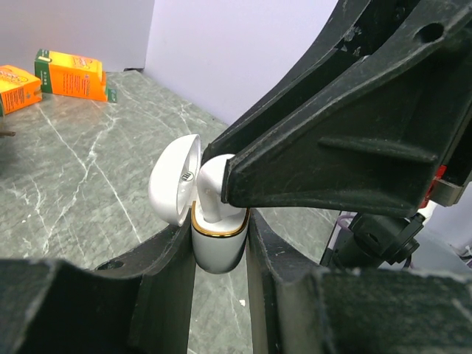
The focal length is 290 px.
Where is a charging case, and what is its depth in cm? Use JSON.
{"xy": [218, 241], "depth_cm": 10.5}
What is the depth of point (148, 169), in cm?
53.4
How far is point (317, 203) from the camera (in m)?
0.101
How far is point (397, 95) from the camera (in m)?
0.100
